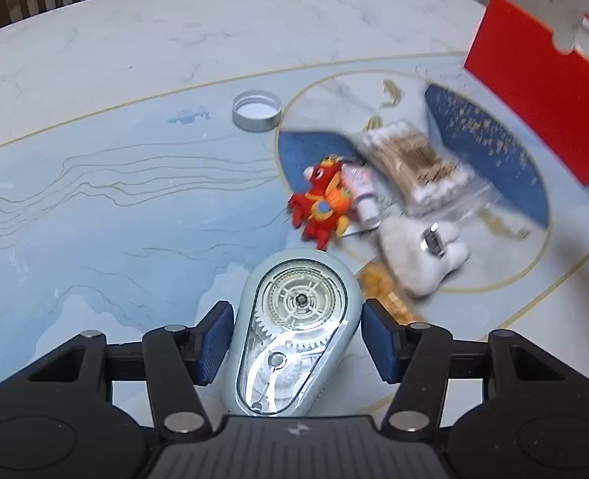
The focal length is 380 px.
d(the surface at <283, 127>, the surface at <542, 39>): 284 mm
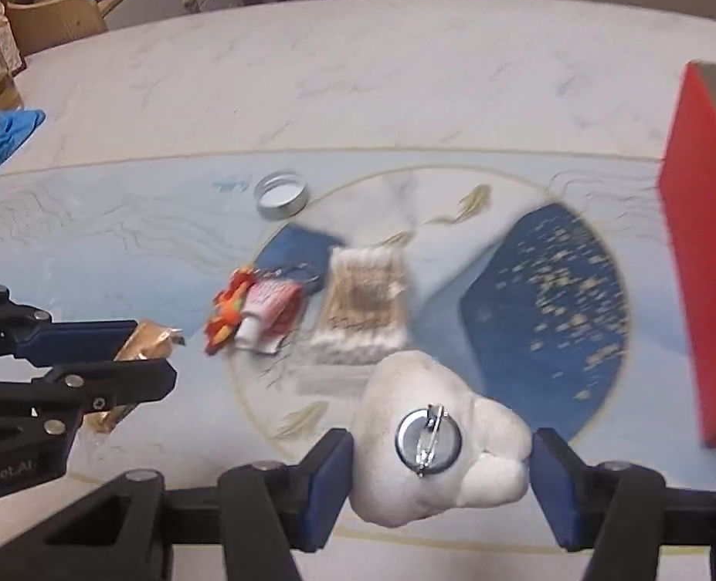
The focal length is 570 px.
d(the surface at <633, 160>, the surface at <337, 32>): 363 mm
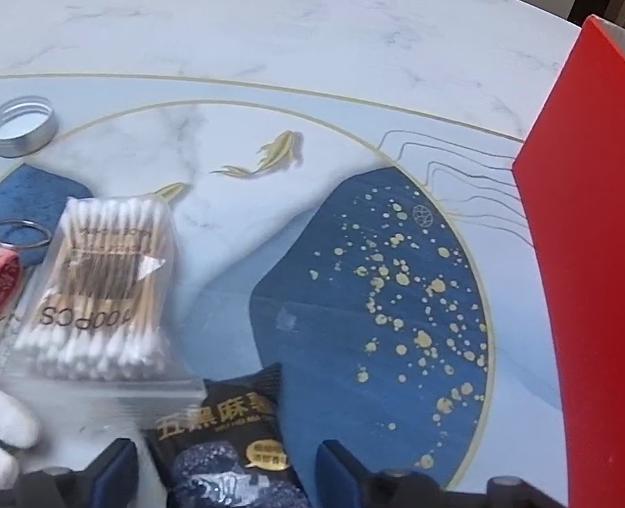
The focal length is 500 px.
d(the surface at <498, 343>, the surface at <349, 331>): 68 mm
